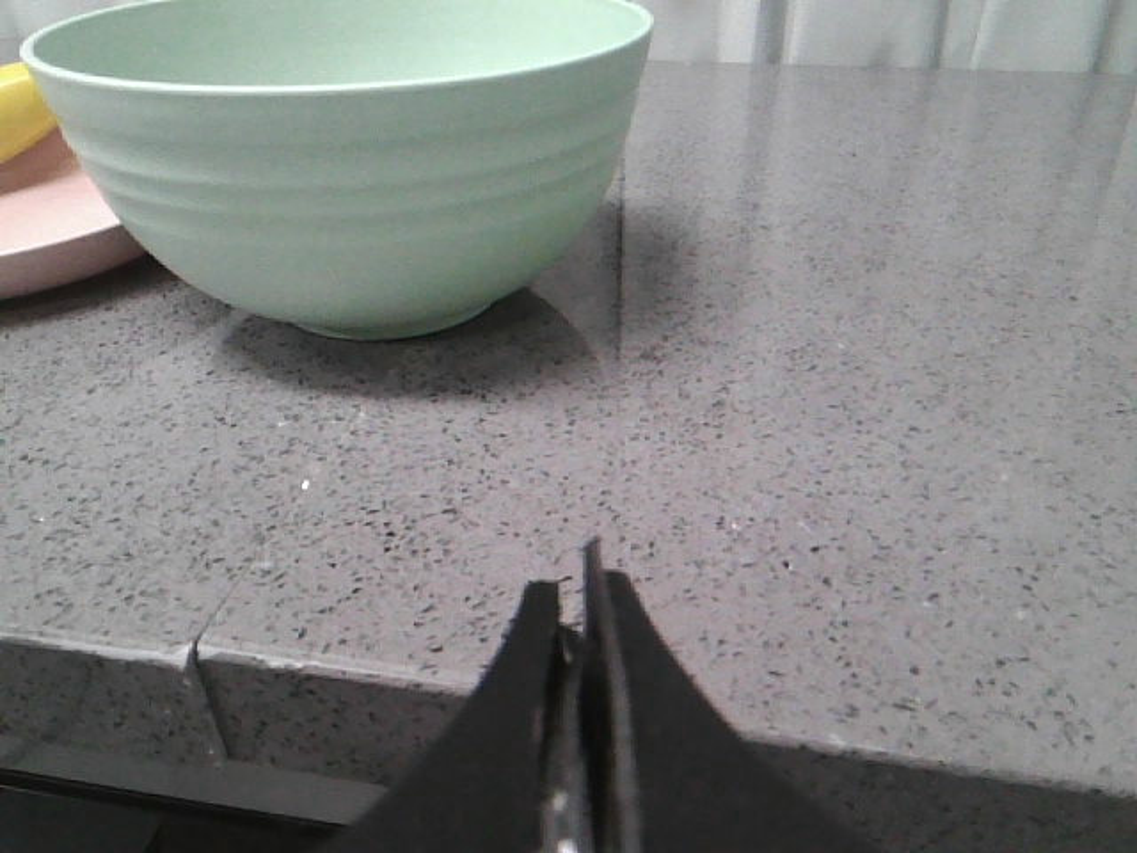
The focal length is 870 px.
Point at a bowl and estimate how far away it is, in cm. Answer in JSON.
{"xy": [349, 167], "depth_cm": 22.3}
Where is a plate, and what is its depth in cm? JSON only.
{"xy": [45, 247], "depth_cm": 31.1}
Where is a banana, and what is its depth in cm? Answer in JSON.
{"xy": [25, 116], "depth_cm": 42.2}
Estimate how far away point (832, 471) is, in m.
0.240
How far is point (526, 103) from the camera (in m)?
0.229
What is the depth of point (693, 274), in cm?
35.2
